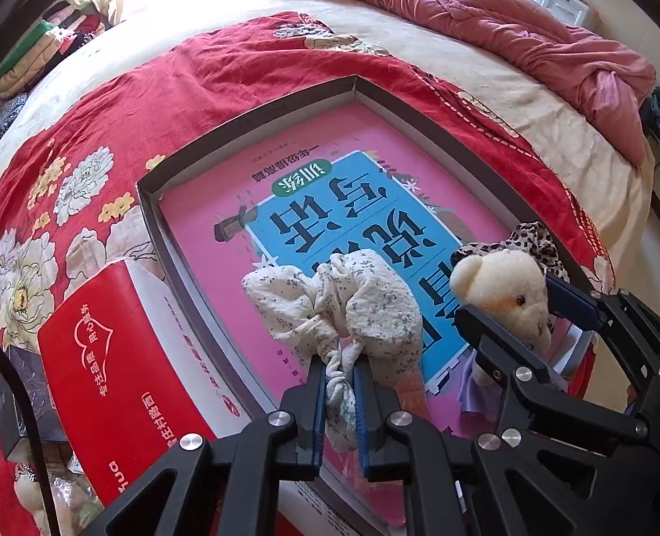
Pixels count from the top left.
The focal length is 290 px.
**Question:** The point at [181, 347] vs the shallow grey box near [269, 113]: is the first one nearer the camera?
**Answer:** Yes.

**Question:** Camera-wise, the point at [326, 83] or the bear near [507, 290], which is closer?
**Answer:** The bear near [507, 290].

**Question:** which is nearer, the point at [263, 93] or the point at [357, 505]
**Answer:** The point at [357, 505].

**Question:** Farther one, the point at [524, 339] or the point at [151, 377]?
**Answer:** The point at [524, 339].

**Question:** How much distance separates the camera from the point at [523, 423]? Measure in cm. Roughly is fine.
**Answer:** 7 centimeters.

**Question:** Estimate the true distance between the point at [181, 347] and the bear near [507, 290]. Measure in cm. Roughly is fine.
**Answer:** 15 centimeters.

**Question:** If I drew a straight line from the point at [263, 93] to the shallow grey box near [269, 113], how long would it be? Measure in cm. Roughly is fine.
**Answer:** 8 centimeters.

